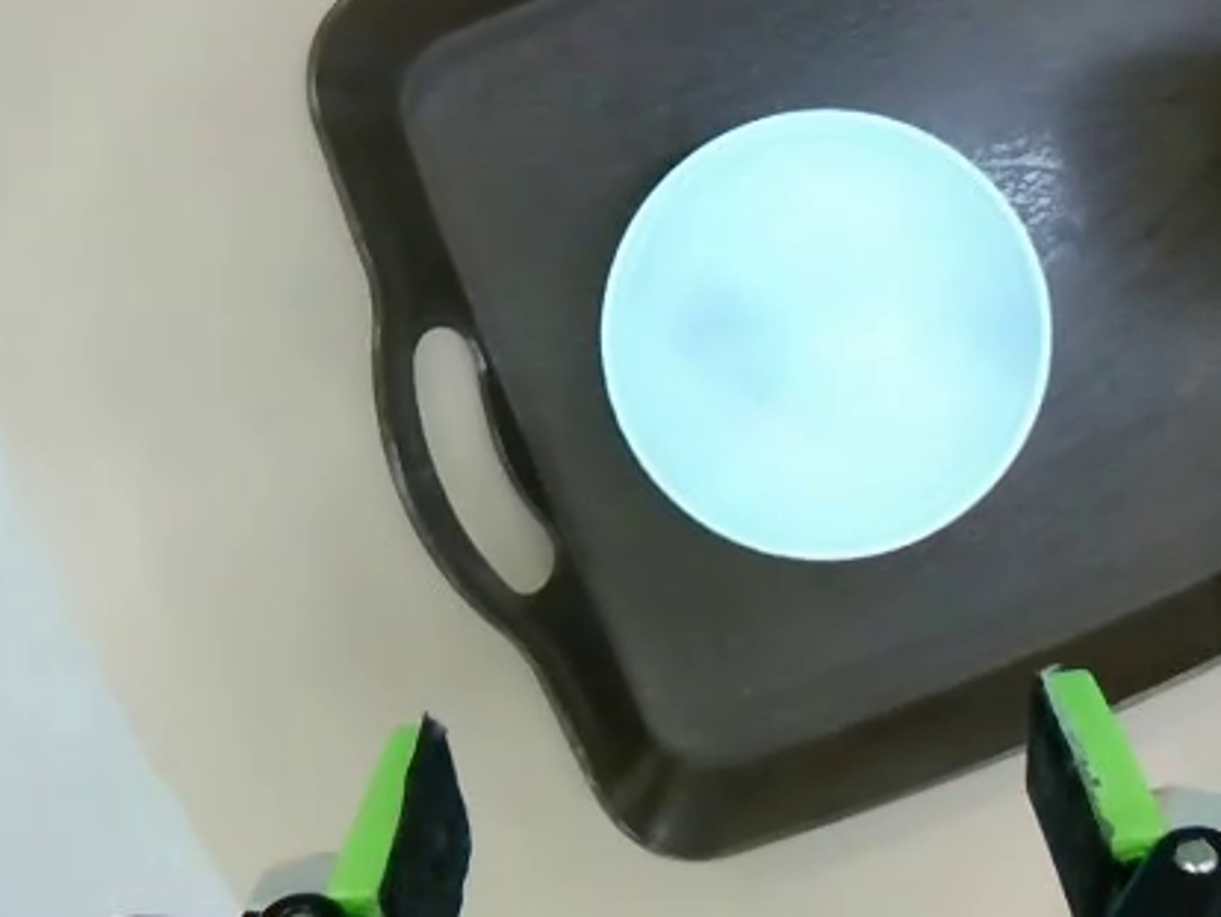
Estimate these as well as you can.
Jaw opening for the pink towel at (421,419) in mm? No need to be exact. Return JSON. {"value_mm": null}
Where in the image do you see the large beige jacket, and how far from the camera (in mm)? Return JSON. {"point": null, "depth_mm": null}
